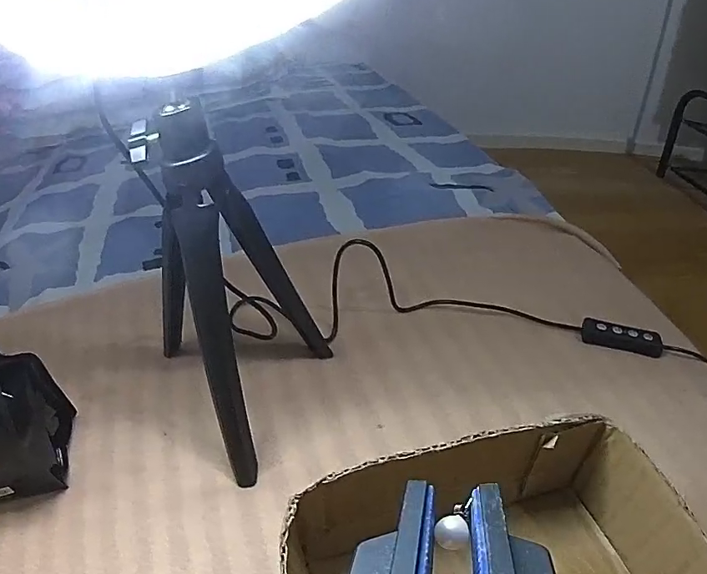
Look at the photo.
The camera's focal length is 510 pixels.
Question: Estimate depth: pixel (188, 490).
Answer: 10.6 inches.

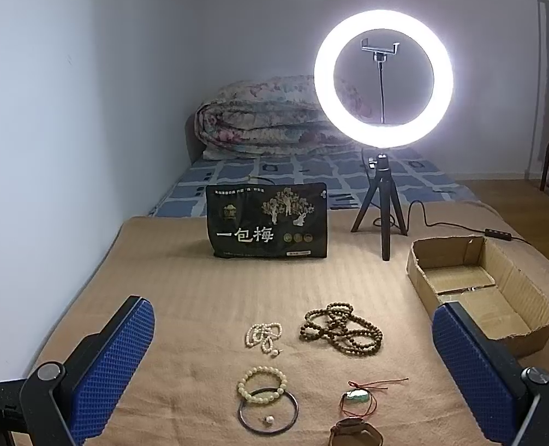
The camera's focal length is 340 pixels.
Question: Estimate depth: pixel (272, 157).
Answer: 54.7 inches.

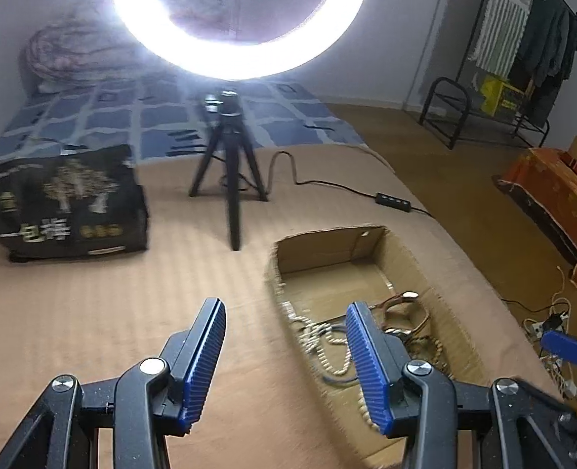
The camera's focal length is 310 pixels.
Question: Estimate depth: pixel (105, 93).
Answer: 30.4 inches.

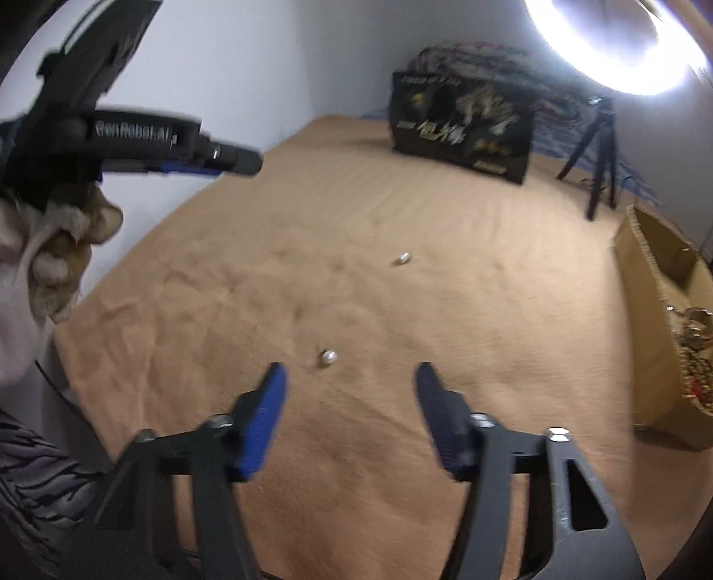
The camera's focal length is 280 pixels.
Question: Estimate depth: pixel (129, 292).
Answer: 10.3 inches.

